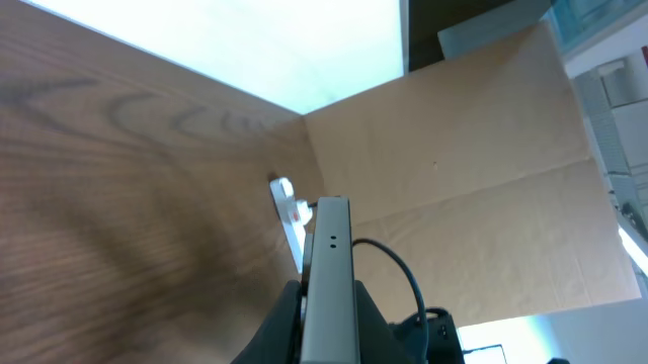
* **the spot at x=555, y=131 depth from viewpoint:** 92 centimeters
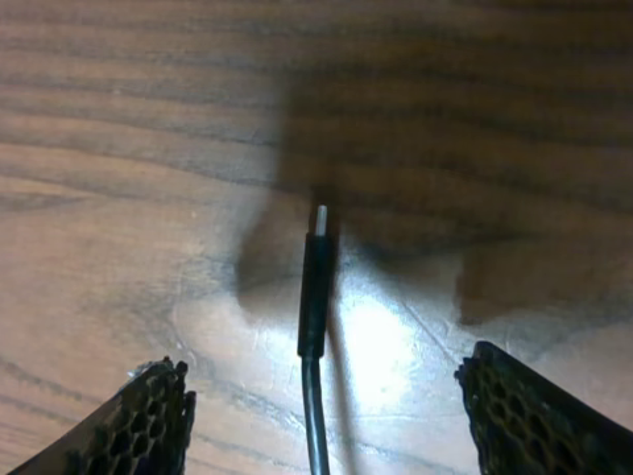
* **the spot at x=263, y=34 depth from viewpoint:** 9 centimeters
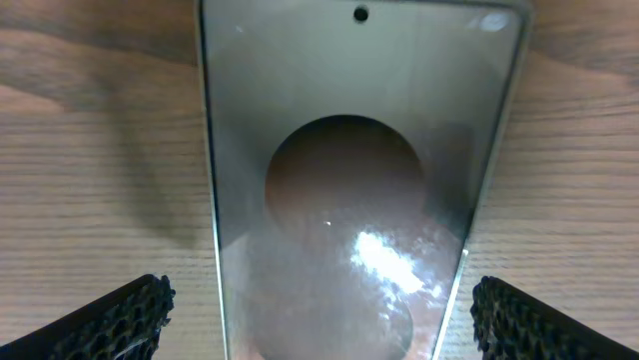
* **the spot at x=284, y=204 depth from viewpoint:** 10 centimeters
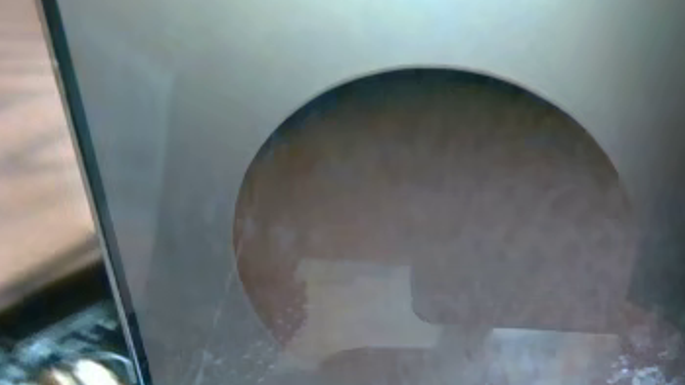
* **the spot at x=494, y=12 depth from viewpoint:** 6 centimeters
